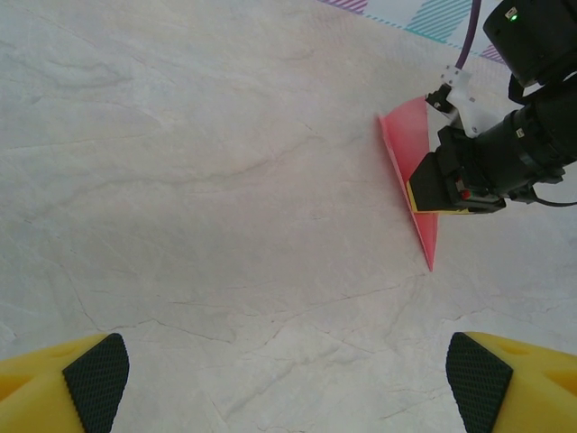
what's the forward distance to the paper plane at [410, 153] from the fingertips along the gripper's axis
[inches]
That'd be 12.9 inches.
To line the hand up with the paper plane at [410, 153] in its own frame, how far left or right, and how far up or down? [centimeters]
The sideways and vertical offset from the gripper's axis to the paper plane at [410, 153] is 14.6 centimeters to the right and 4.0 centimeters down.
